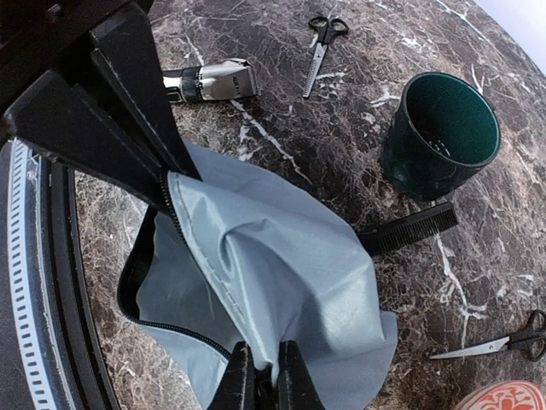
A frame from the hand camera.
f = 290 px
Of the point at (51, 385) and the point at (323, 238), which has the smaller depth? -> The point at (323, 238).
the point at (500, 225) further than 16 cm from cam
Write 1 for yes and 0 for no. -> 1
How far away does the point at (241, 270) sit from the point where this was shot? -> 8.3 cm.
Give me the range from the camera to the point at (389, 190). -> 25.4 cm.
